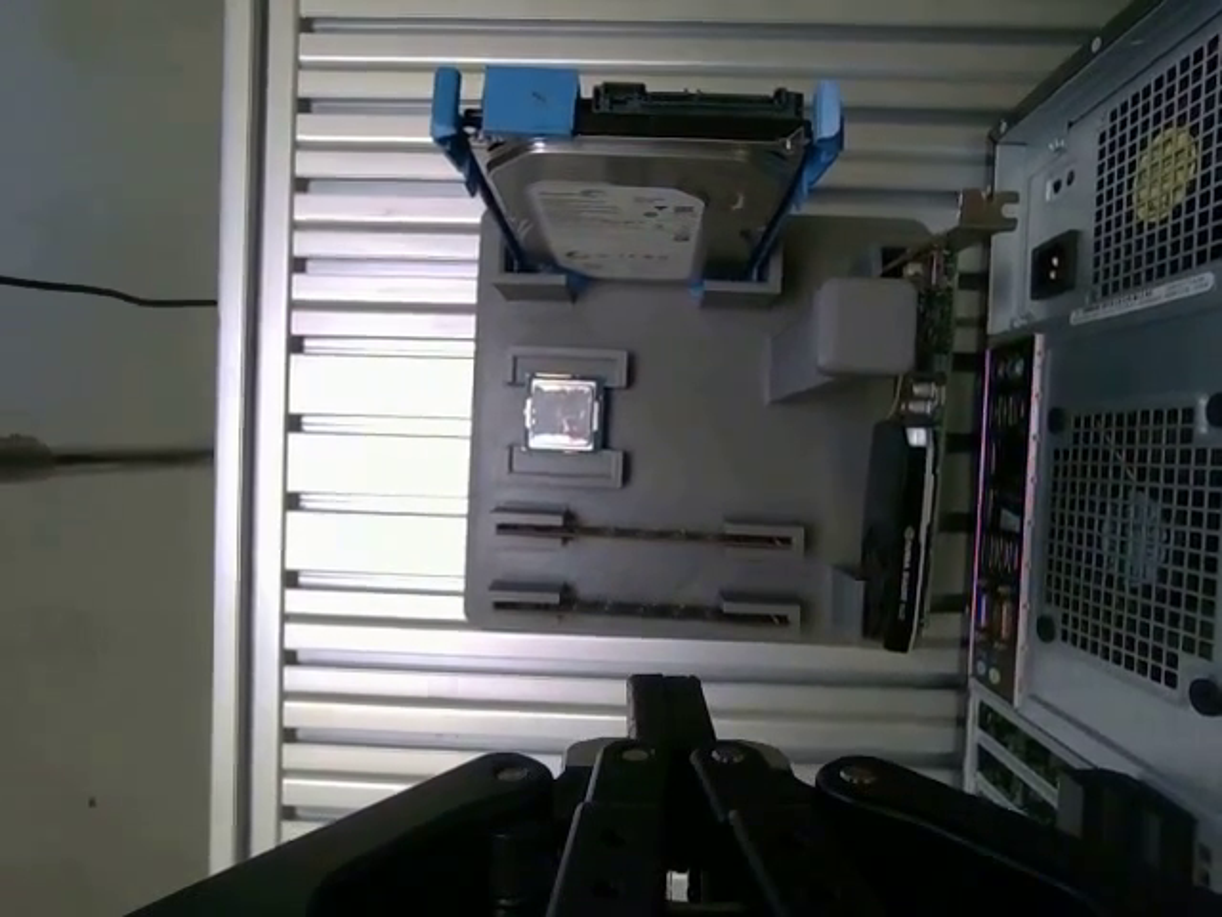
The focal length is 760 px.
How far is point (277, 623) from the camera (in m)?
0.379
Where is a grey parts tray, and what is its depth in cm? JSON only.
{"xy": [707, 524], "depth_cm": 36.4}
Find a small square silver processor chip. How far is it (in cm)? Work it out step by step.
Pixel: (562, 402)
Opposite edges: (526, 414), (600, 414)
Span in the image = 600 - 526 = 74 px
True span ≈ 3.5 cm
Depth = focal length * true span / span in the image = 760 * 3.5 / 74 = 35.9 cm
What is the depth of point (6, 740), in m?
1.269
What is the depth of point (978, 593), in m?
0.351
